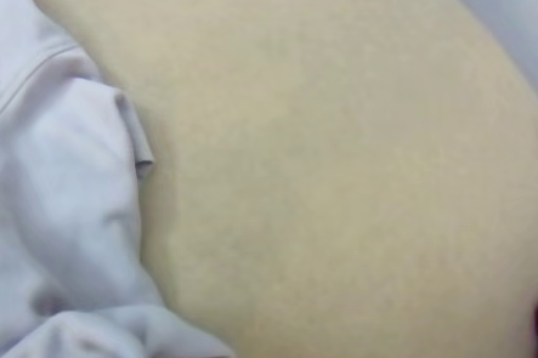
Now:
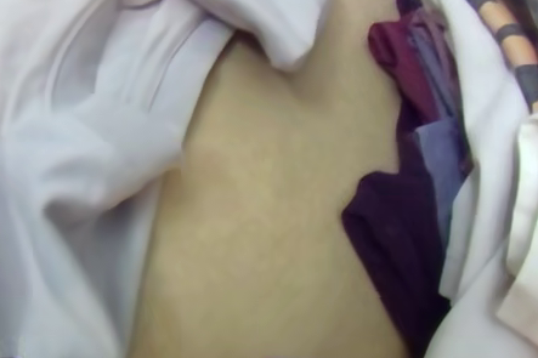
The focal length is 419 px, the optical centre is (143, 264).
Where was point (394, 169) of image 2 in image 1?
out of view
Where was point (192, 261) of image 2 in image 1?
out of view
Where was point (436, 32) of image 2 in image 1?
out of view
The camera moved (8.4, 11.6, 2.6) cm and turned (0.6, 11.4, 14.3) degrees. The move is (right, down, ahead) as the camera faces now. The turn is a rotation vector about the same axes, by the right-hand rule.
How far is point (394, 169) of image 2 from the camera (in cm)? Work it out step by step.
Same point in image 1: out of view, so can't triangulate
Estimated depth ≈ 21.2 cm
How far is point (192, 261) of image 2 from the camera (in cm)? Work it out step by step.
Same point in image 1: out of view, so can't triangulate
Estimated depth ≈ 17.6 cm
